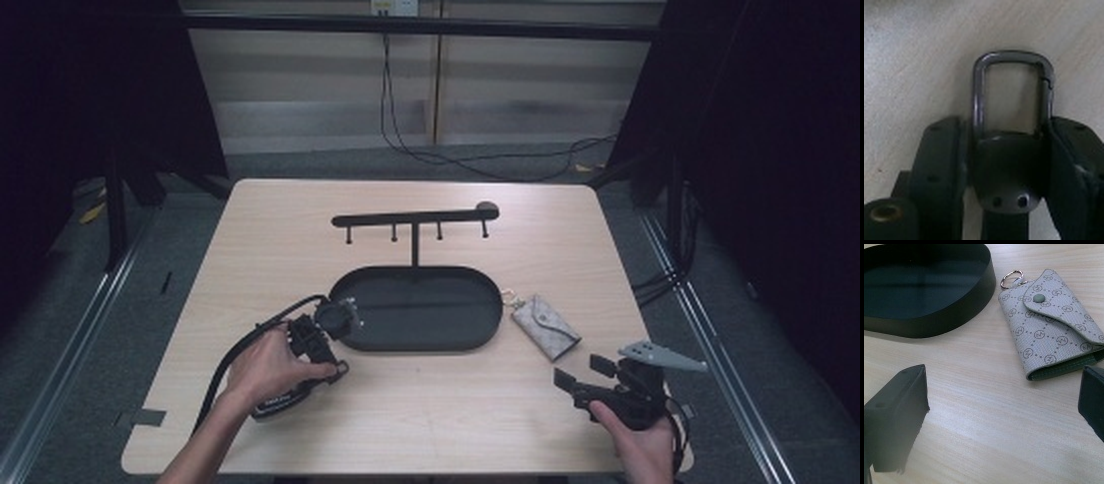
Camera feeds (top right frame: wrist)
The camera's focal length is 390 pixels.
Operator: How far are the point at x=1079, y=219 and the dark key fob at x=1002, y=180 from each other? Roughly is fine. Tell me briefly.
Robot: approx 2 cm
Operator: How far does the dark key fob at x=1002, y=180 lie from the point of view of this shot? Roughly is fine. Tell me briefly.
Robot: Close to 9 cm.
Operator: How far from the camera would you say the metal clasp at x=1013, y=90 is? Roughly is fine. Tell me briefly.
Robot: Depth: 11 cm.
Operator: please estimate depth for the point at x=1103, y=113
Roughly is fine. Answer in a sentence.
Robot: It's about 11 cm away.
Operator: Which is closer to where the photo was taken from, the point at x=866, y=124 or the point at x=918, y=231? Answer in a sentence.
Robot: It looks like the point at x=918, y=231 is nearer.
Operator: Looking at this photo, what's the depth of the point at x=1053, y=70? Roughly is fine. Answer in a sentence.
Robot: Its depth is about 11 cm.
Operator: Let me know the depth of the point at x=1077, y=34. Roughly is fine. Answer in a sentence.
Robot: I'd say 11 cm.
